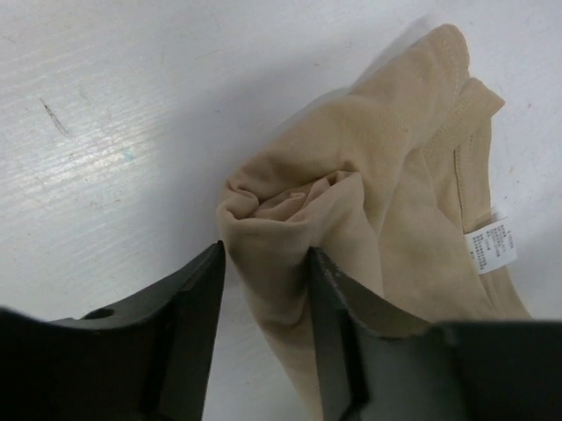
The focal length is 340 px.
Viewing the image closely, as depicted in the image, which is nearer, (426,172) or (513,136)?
(426,172)

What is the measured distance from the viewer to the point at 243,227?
144mm

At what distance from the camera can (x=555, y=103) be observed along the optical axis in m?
0.222

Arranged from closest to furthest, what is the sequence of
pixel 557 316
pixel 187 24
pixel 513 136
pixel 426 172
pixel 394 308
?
pixel 394 308 → pixel 187 24 → pixel 426 172 → pixel 513 136 → pixel 557 316

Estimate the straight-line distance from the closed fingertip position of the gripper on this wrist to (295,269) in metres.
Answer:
0.015

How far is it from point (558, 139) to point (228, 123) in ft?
0.725

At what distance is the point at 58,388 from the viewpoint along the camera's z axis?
0.046 m

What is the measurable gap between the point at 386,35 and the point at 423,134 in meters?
0.057

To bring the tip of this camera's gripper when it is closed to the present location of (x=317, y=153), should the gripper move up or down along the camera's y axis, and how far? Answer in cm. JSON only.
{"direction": "up", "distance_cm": 4.6}

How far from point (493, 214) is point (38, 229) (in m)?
0.261

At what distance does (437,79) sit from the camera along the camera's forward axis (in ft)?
0.572

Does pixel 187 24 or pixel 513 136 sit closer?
pixel 187 24

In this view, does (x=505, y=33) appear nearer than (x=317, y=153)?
No

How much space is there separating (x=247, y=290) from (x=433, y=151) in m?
0.131

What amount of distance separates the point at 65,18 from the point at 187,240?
110 mm

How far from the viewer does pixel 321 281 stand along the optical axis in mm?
110

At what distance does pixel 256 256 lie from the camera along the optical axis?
0.148m

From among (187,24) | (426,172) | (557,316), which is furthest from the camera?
(557,316)

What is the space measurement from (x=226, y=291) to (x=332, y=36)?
144 millimetres

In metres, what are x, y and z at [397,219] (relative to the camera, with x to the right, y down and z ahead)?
(0.067, 0.004, 0.195)

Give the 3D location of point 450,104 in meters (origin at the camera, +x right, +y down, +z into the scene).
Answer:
(0.093, -0.059, 0.185)

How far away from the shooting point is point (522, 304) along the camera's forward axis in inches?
9.41

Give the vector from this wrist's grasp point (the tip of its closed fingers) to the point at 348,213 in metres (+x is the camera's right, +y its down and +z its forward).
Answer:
(0.039, -0.017, 0.015)

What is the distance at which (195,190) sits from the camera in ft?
0.560

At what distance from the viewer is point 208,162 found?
0.170 m

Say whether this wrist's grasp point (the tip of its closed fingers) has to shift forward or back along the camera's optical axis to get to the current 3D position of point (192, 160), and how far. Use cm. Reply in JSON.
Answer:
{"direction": "forward", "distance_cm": 1.9}

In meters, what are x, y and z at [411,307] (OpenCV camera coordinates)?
(0.081, 0.058, 0.210)
